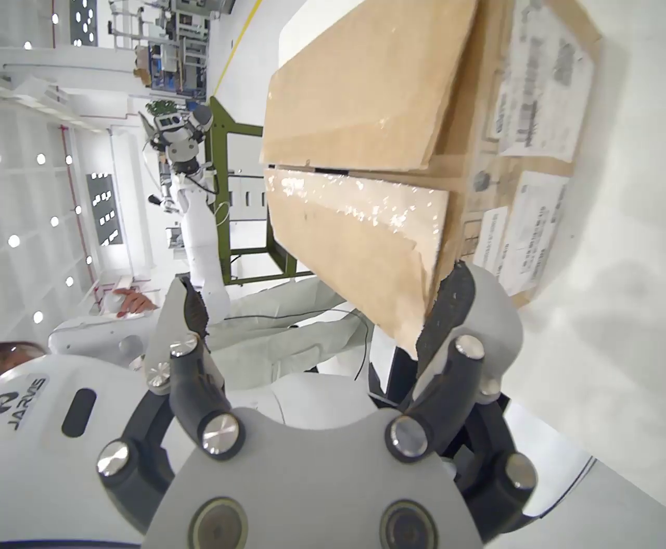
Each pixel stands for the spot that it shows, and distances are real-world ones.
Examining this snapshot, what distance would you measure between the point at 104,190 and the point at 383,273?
26.108ft

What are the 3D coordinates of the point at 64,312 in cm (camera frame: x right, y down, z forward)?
(-556.7, 105.5, 504.3)

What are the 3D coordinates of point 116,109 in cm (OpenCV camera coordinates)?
(-474.1, -354.4, 538.1)

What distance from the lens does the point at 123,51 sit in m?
4.61

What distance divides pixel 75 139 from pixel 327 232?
825.7 centimetres

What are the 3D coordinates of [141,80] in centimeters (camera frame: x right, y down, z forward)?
(-381.5, -387.2, 491.9)

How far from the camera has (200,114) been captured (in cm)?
54.1

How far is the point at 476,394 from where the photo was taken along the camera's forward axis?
6.6 cm

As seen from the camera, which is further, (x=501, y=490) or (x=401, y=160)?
(x=401, y=160)

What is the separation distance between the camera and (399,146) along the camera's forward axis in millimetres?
141

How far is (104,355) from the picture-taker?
1.501 ft

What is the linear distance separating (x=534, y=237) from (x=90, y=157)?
8224 millimetres

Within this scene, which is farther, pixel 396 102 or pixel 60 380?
pixel 60 380

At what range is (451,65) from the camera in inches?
4.48

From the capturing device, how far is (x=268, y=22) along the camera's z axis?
218.9 centimetres

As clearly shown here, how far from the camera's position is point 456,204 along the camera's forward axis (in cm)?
13.6

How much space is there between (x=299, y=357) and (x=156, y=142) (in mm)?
769

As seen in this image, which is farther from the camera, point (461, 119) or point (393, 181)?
point (393, 181)

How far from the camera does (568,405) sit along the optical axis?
0.22 m

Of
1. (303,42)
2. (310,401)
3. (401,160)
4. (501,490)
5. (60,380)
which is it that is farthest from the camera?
(303,42)

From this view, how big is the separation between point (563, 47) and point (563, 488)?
0.64 meters

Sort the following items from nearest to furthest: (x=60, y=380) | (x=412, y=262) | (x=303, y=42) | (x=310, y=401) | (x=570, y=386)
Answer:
1. (x=412, y=262)
2. (x=570, y=386)
3. (x=60, y=380)
4. (x=310, y=401)
5. (x=303, y=42)

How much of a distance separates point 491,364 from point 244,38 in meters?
3.96
